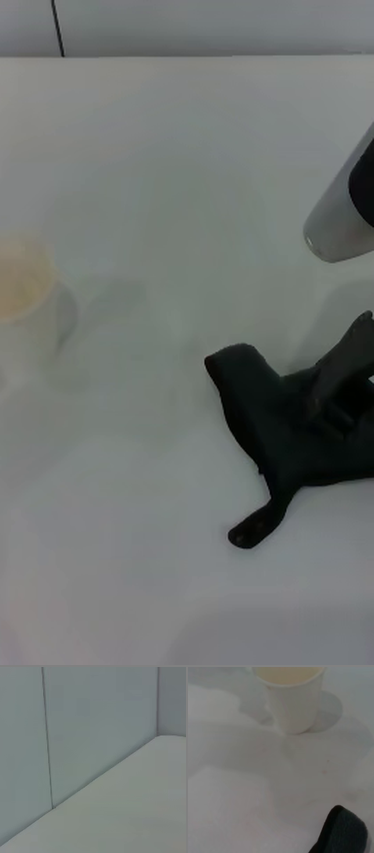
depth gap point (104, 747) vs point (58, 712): 141 mm
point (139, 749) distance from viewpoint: 973 mm
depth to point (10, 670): 603 mm
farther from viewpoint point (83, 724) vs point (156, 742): point (156, 742)
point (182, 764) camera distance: 883 mm
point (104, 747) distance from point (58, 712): 163 mm
